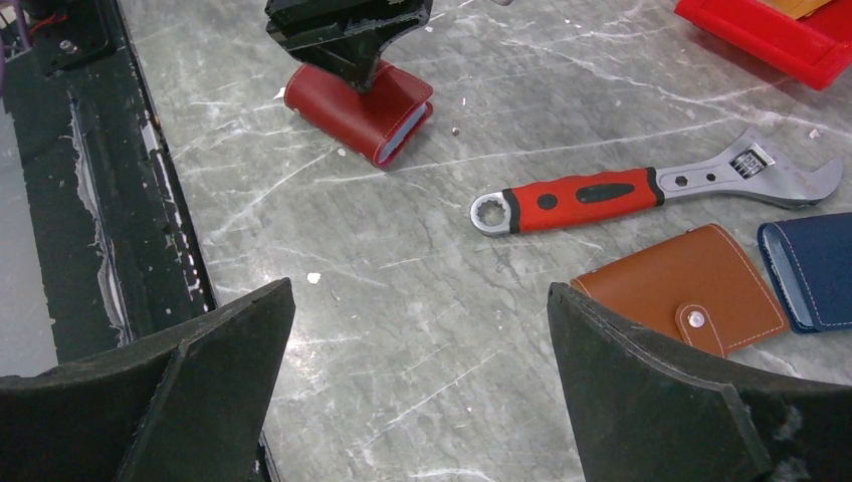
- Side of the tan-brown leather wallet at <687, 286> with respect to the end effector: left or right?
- For the tan-brown leather wallet at <687, 286>, it's right.
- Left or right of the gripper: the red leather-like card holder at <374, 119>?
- The red leather-like card holder at <374, 119>? left.
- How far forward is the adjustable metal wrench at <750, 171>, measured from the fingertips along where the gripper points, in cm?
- The adjustable metal wrench at <750, 171> is 15.0 centimetres ahead.
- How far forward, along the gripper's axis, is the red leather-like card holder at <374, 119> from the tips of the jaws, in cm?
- About 19.8 centimetres.
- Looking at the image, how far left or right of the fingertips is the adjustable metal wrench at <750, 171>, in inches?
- 8.9 inches to the right, more or less.
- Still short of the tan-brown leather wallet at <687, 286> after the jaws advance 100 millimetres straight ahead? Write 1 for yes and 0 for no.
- 0
